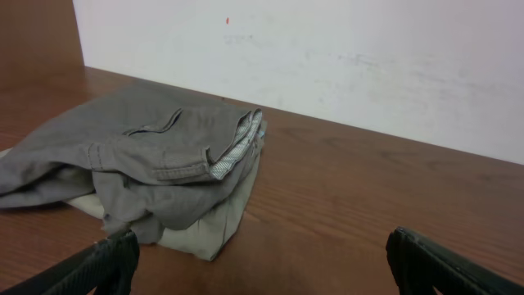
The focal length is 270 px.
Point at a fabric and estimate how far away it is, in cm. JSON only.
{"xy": [141, 142], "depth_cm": 26.3}
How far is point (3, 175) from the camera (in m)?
0.246
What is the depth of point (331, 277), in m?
0.276
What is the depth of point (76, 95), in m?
0.518
